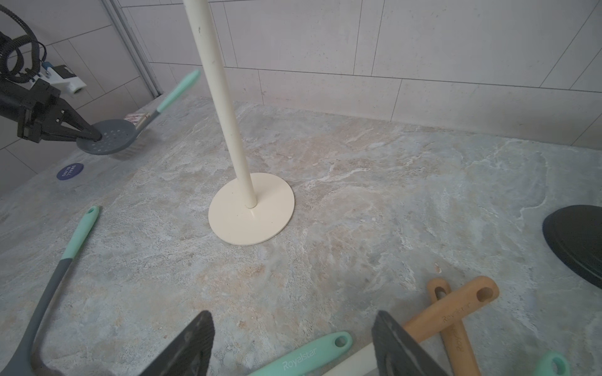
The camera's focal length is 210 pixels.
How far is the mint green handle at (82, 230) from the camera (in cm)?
33.2
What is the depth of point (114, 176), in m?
0.443
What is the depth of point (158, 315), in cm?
26.0
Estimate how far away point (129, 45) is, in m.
0.614
